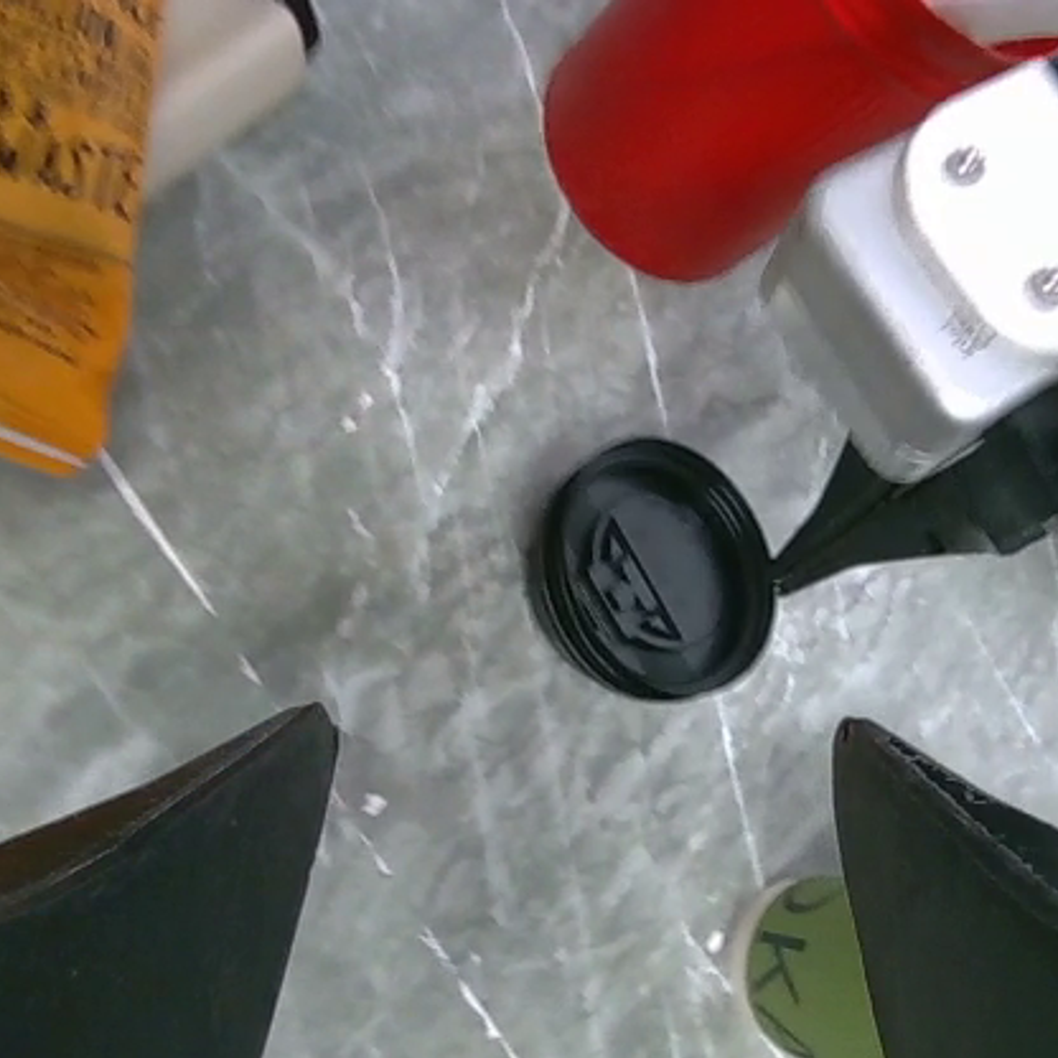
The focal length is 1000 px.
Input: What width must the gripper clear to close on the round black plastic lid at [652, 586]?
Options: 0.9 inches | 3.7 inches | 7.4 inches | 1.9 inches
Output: 3.7 inches
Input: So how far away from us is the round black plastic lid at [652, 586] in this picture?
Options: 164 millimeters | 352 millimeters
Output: 352 millimeters
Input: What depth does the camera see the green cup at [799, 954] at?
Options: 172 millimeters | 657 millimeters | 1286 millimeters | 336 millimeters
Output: 336 millimeters
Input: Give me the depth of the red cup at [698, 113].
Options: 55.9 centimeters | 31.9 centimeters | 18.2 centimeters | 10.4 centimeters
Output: 31.9 centimeters
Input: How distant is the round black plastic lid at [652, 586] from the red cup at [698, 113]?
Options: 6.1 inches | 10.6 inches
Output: 6.1 inches
